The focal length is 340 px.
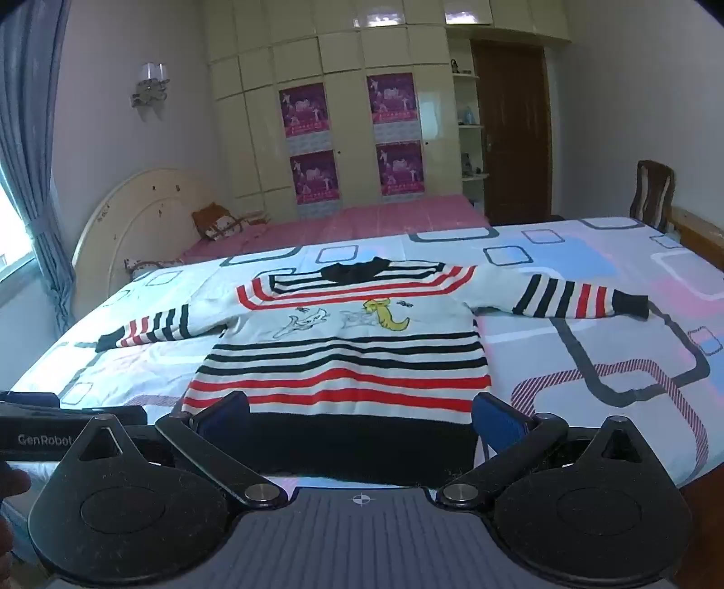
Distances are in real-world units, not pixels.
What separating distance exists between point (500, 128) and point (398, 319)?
3239 millimetres

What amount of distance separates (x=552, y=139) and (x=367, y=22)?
2232 millimetres

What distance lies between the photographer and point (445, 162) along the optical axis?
2.66m

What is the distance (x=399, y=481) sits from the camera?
28.8 cm

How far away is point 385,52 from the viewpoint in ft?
7.06

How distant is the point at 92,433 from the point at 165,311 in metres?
0.73

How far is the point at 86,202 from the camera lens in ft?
3.71

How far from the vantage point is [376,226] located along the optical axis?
1805 millimetres

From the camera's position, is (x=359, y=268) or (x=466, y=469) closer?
(x=466, y=469)

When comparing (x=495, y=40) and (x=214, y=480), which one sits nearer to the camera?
(x=214, y=480)

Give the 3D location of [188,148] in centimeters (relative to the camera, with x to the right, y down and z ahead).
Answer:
(-127.4, -119.0, 200.8)

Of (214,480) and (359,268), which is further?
(359,268)

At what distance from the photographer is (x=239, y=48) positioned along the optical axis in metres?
2.08

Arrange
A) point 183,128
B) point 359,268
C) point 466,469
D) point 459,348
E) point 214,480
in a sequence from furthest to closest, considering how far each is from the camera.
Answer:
point 183,128
point 359,268
point 459,348
point 466,469
point 214,480

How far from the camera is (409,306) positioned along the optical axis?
579mm

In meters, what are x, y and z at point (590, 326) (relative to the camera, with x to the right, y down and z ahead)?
(0.359, 0.023, 0.445)

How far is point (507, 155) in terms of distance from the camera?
9.745ft

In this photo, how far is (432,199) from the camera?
2224 mm

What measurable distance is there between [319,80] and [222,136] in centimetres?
96.5

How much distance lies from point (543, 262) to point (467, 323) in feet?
1.04

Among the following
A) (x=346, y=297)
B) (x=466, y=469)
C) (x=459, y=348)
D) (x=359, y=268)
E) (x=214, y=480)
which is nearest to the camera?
(x=214, y=480)

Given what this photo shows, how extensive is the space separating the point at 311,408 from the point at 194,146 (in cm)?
250.6

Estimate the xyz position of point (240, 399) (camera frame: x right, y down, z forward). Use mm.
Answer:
(-46, 33, 118)
